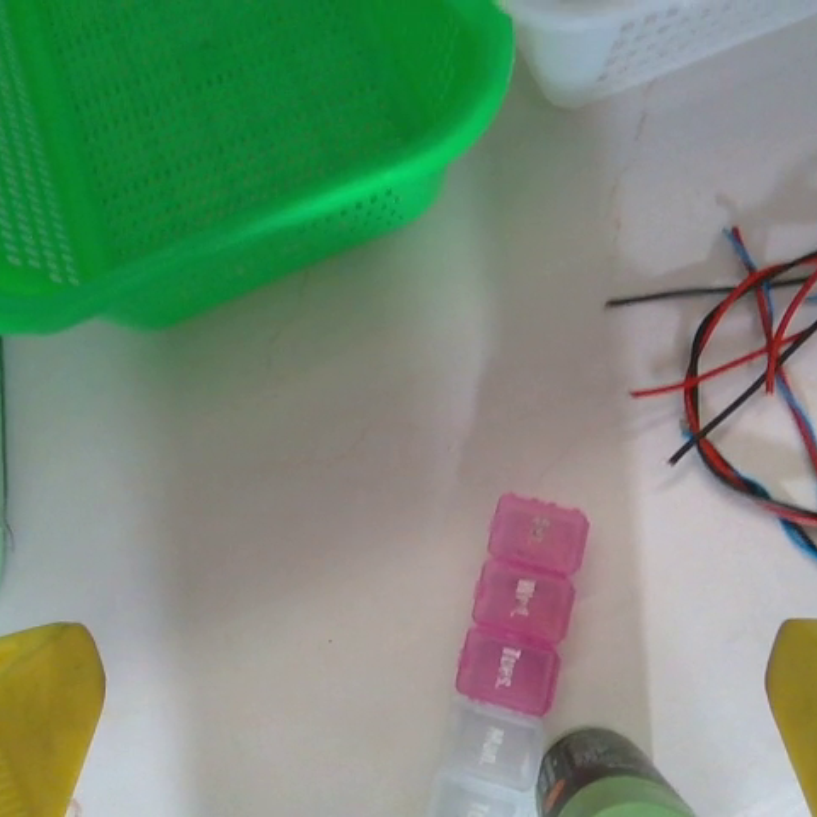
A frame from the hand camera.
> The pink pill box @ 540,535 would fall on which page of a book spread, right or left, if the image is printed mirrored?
left
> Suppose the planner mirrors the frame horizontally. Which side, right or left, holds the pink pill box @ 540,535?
left
